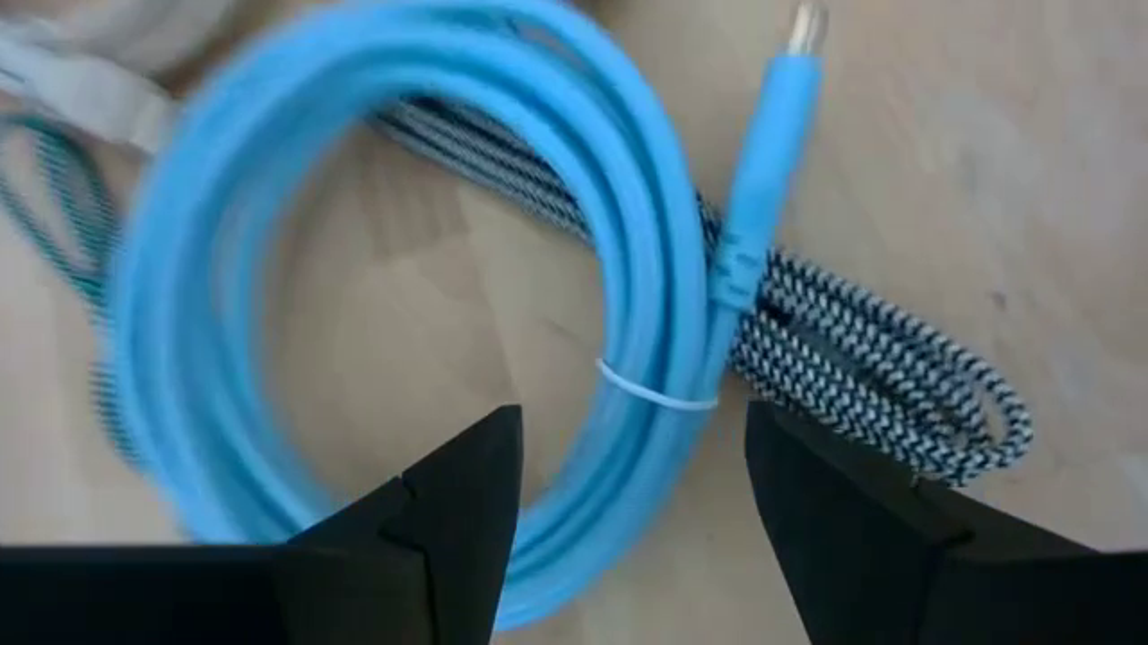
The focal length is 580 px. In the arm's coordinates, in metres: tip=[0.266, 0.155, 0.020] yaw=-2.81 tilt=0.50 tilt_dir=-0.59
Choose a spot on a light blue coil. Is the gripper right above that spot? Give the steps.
Light blue coil: pixel (413, 269)
Going straight down, the gripper lands at: (631, 423)
Error right in the picture ≈ -0.061 m
Error up in the picture ≈ 0.034 m
Picture right, in the arm's axes = (cos(yaw), sin(yaw)) = (cos(-2.81), sin(-2.81)) = (-0.946, -0.326)
Picture up, in the arm's axes = (-sin(yaw), cos(yaw)) = (0.326, -0.946)
Move = error right × picture right + error up × picture up = -0.061 × (-0.946, -0.326) + 0.034 × (0.326, -0.946) = (0.069, -0.012) m
New position = tip + move = (0.266, 0.155) + (0.069, -0.012) = (0.335, 0.143) m
Distance to move = √(0.069² + (-0.012)²) = 0.070 m
Lined up (within 0.02 m)? 0.070 ≥ 0.02, so no
